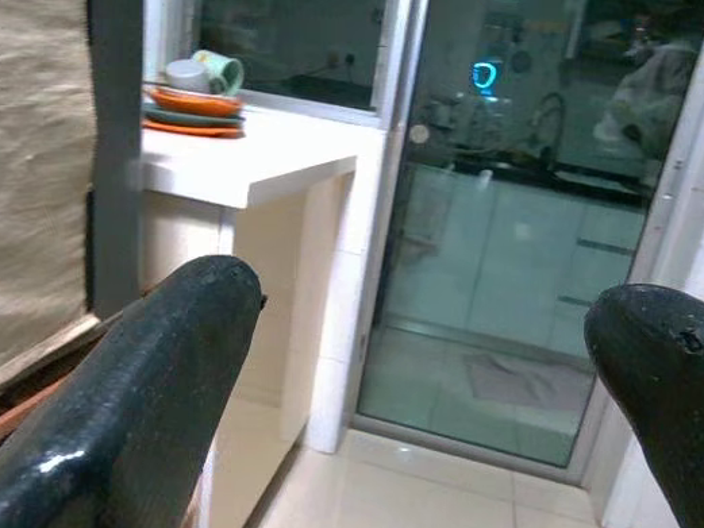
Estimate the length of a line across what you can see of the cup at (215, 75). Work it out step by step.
Actual span ≈ 6.7 cm
Edges: (211, 90), (221, 55)
Span in the image = √((221 - 211)² + (90 - 55)²) = 36 px
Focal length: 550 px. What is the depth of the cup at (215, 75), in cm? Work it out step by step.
Distance = focal length · actual span / span in the image = 550 · 6.7 / 36 = 102.4 cm
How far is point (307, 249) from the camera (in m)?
0.948
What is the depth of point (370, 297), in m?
1.205
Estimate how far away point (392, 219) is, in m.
1.288
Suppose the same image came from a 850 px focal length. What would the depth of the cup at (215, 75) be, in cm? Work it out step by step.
Distance = focal length · actual span / span in the image = 850 · 6.7 / 36 = 158.2 cm
